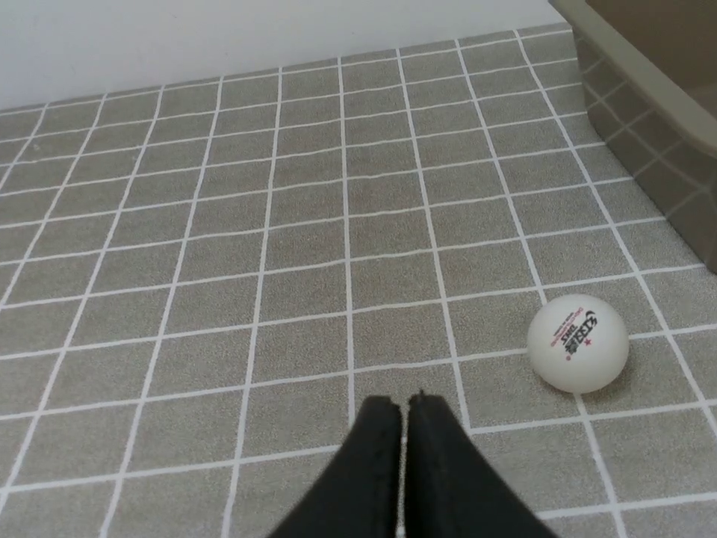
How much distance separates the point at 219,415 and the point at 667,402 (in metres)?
0.19

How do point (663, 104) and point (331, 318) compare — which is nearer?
point (663, 104)

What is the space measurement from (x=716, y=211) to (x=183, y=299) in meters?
0.26

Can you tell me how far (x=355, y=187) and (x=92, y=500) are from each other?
0.23 metres

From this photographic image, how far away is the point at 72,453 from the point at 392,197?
0.22 meters

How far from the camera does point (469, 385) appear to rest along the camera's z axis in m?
0.29

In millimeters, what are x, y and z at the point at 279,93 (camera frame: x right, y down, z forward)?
(-61, -136, 527)

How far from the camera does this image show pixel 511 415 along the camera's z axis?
277mm

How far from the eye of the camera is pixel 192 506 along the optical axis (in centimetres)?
26.7

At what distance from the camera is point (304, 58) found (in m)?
0.56

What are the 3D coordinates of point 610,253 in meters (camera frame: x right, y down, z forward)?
(0.129, -0.008, 0.340)

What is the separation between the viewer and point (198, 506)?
267mm

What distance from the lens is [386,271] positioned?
35.5 centimetres

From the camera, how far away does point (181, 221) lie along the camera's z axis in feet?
1.36

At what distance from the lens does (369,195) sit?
1.341 ft

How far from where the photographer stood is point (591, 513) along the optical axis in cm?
24.2

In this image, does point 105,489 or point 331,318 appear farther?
point 331,318

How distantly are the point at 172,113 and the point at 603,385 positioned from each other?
0.39 m

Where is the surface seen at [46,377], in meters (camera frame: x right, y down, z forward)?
(-0.149, 0.052, 0.331)

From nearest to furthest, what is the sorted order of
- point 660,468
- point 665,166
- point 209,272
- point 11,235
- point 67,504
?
point 660,468
point 67,504
point 665,166
point 209,272
point 11,235

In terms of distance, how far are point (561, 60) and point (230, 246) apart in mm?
287

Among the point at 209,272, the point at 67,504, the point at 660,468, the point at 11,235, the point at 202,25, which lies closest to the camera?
the point at 660,468

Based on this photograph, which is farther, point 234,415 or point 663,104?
point 234,415
